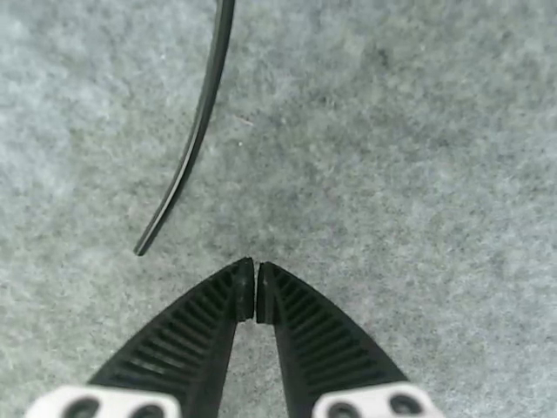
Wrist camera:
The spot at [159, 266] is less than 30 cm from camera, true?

yes

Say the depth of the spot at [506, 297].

~13.7 cm

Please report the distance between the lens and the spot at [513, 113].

~11.8 cm

